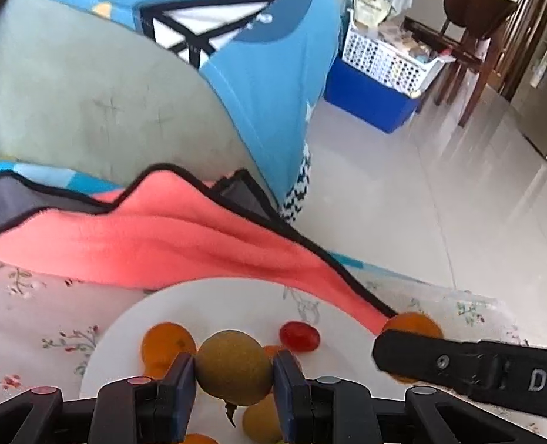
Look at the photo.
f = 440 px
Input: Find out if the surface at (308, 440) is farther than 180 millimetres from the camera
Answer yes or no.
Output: no
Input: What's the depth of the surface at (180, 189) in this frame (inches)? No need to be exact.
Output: 13
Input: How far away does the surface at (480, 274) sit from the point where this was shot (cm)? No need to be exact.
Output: 113
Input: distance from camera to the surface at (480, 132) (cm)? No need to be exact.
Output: 249
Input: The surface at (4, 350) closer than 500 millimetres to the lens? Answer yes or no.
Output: yes
